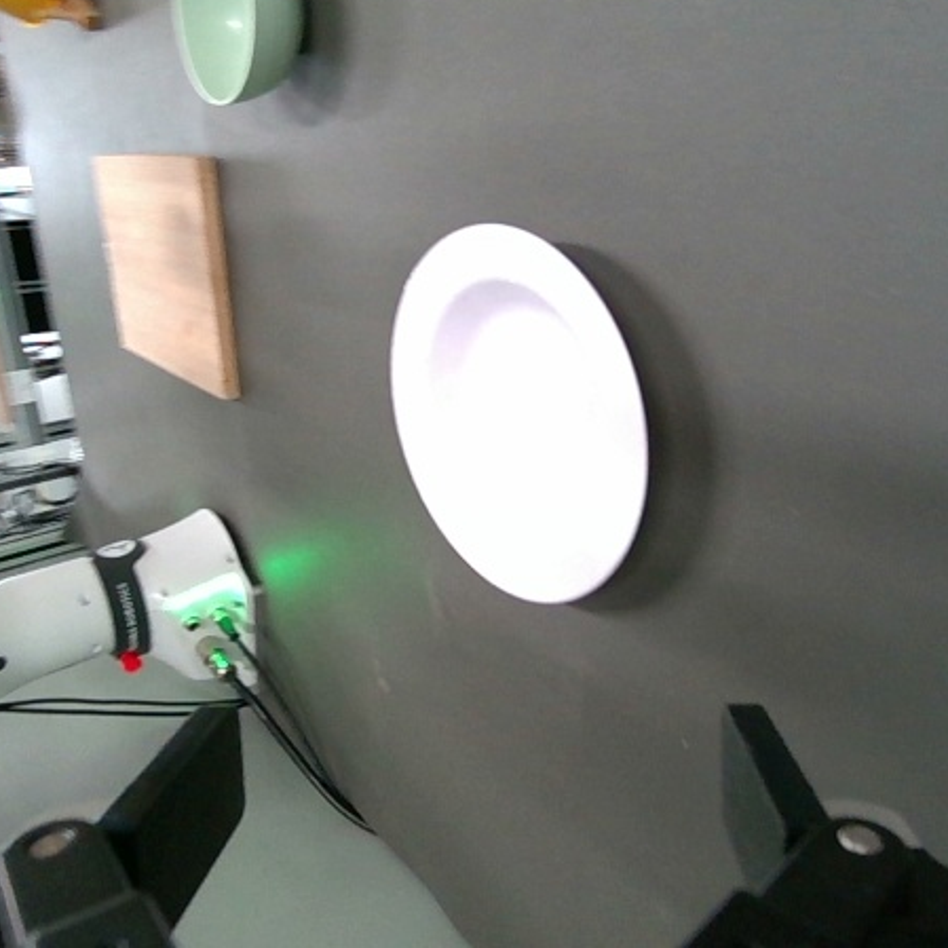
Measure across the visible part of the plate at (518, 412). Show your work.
Physical size ≈ 21.6 cm
Edge pixels: (476, 227), (563, 603)
Size in pixels = sqrt((563 - 476)^2 + (603 - 227)^2) = 386 px
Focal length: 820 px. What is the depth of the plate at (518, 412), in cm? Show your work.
Depth = focal length * physical size / size in pixels = 820 * 21.6 / 386 = 45.9 cm
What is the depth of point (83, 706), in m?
0.956
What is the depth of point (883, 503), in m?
0.343
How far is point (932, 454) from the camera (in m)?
0.324
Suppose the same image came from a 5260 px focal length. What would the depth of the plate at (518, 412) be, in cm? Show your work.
Depth = focal length * physical size / size in pixels = 5260 * 21.6 / 386 = 294.3 cm
